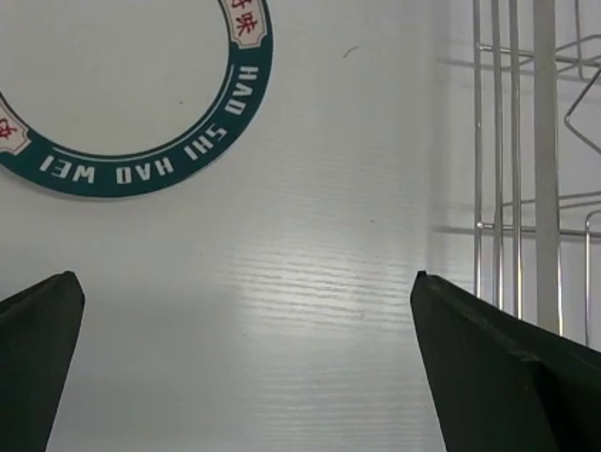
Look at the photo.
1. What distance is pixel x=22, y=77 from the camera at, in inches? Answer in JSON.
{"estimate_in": 11.6}
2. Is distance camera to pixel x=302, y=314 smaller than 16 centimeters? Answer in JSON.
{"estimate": false}
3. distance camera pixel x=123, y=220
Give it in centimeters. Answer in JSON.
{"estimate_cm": 30.1}
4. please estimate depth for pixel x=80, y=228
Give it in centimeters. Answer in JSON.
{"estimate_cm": 29.5}
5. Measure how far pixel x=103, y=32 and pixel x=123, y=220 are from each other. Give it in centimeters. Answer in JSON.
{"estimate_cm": 10.9}
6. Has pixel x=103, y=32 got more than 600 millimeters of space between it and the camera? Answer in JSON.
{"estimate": false}
